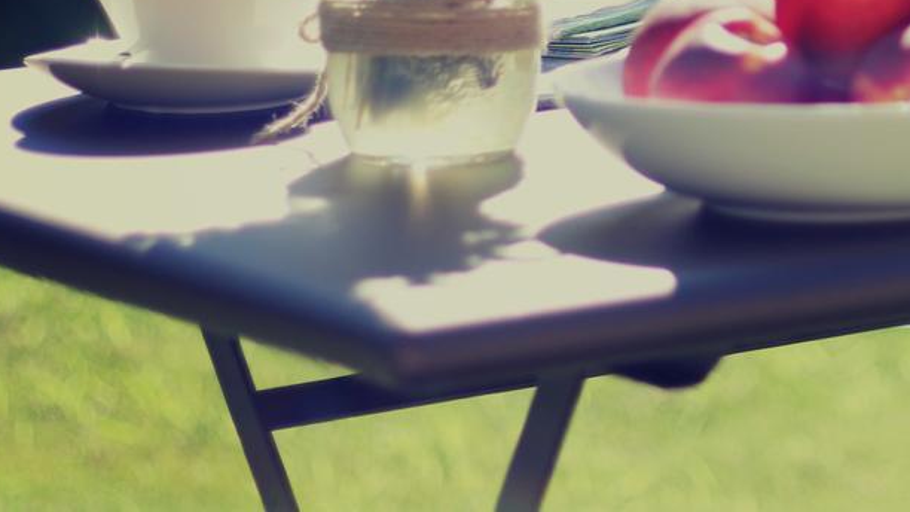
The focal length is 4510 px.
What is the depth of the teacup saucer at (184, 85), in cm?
225.7
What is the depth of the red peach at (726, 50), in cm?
202.4
